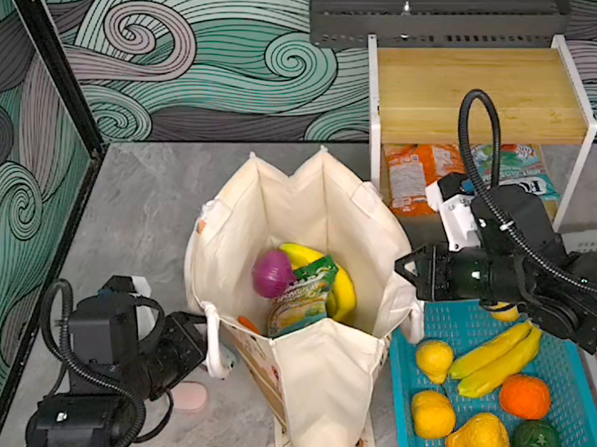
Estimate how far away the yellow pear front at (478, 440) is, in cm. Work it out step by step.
Real size ≈ 8.6 cm
Edge pixels: (447, 440), (510, 440)
Size in pixels = 510 - 447 = 63 px
Focal length ≈ 590 px
Depth = focal length × real size / size in pixels = 590 × 8.6 / 63 = 80.5 cm
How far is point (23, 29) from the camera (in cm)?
102.1
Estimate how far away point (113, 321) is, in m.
0.577
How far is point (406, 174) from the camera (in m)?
0.937
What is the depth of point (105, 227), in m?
1.107
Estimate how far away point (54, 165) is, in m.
1.124
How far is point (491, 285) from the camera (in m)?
0.618
